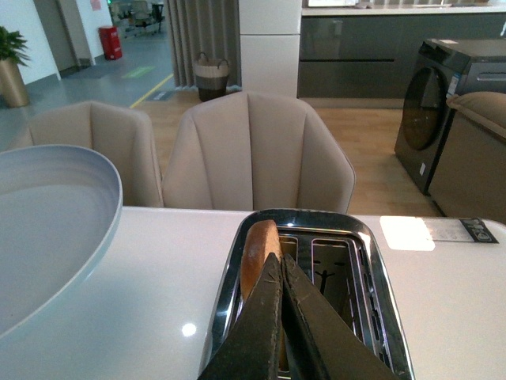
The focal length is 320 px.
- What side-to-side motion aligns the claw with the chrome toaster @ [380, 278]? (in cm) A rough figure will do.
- 11 centimeters to the right, approximately.
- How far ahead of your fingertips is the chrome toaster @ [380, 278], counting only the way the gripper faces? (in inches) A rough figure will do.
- Approx. 5 inches.
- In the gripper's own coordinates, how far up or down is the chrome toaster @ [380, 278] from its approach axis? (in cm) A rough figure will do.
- The gripper should go 14 centimeters down.
